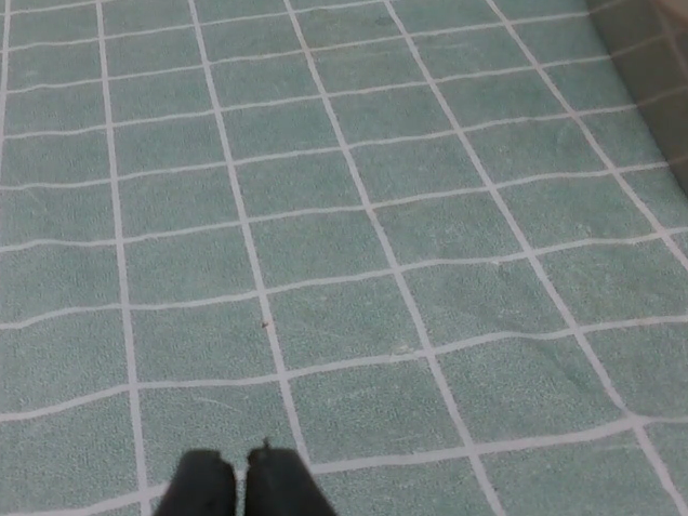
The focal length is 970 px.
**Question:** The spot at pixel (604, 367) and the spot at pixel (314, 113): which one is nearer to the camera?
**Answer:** The spot at pixel (604, 367) is closer to the camera.

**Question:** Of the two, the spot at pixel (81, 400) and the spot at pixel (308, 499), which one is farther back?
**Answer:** It would be the spot at pixel (81, 400).

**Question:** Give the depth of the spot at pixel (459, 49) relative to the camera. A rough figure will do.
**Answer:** It's 46cm away.

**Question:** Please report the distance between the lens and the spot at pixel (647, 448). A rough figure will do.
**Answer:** It's roughly 29cm from the lens.

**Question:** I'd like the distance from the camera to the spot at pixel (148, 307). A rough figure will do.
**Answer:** About 33cm.

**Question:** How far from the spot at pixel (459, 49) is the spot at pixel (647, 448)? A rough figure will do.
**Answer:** They're about 23cm apart.

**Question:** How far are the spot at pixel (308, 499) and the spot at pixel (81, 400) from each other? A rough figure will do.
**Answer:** Approximately 21cm.

